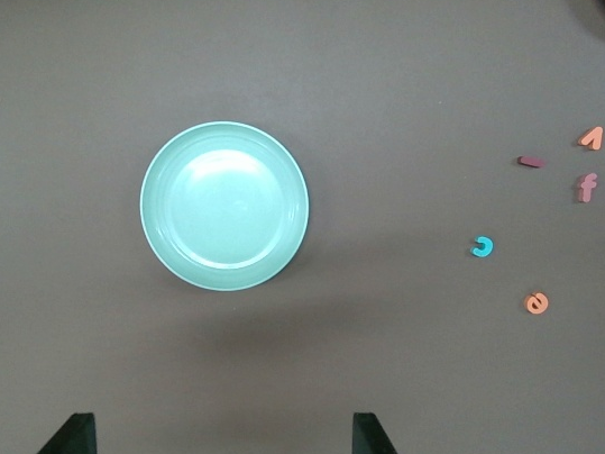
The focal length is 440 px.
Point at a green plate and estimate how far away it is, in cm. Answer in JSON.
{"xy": [225, 206], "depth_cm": 52.4}
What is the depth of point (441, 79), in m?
0.496
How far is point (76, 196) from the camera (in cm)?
53.7
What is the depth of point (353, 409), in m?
0.574
